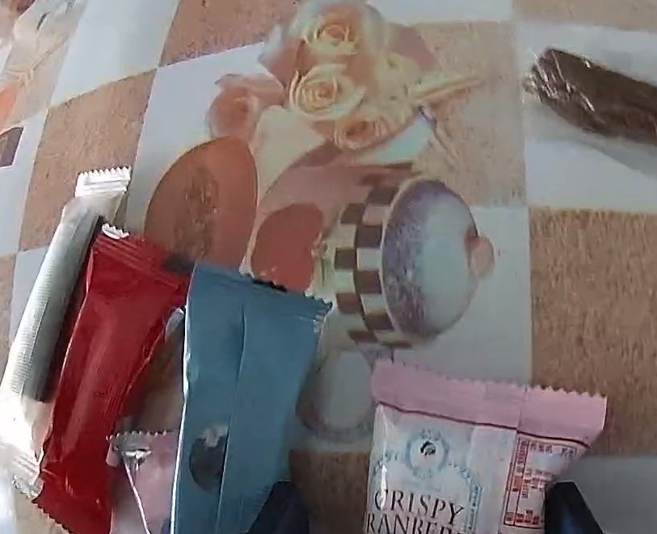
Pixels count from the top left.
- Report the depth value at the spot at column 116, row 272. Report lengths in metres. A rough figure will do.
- 0.14 m
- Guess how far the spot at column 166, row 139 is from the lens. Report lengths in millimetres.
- 163 mm
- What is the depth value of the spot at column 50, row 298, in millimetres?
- 141 mm
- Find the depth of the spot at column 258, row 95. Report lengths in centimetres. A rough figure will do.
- 16 cm
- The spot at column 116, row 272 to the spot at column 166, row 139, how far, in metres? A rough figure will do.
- 0.05 m
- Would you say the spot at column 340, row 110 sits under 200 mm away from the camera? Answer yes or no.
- yes
